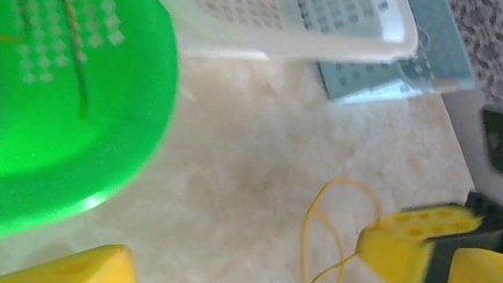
1. Swinging the camera left or right would put the green basket at (47,117) farther from the centre of view. Which is it?
Right
2. Does the left half of the photo contain less or more of the green basket at (47,117) than the right half?
More
